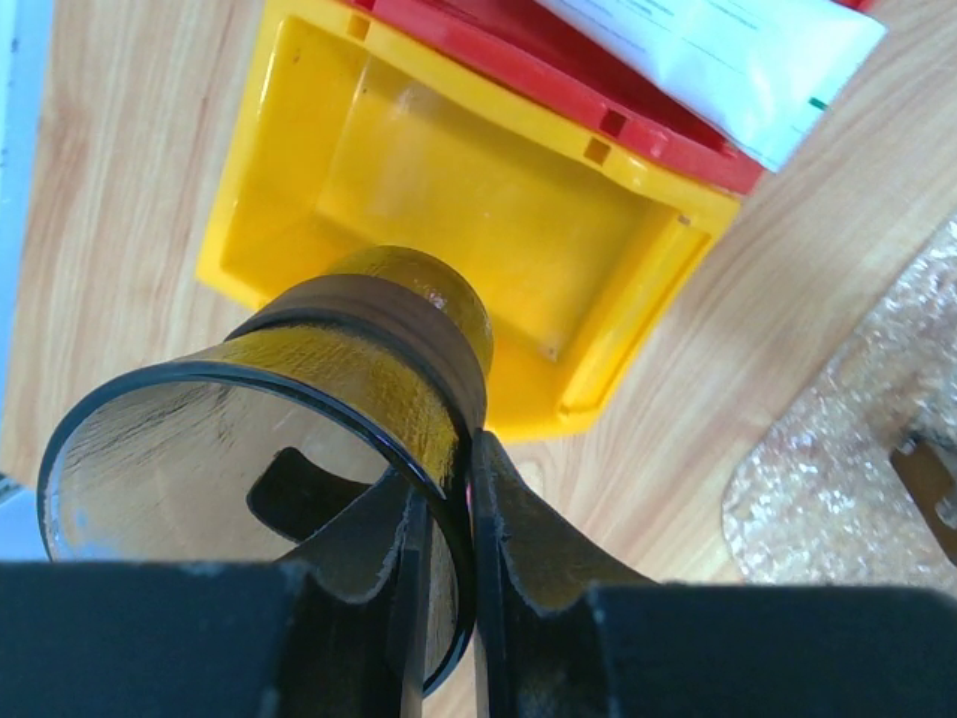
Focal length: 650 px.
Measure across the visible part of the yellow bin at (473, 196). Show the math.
Actual span ≈ 17.8 cm
Opposite edges: (235, 127), (648, 332)
Apparent span = √((648 − 235)² + (332 − 127)²) = 461 px
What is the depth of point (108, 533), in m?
0.132
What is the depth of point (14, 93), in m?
0.347
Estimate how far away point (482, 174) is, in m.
0.294
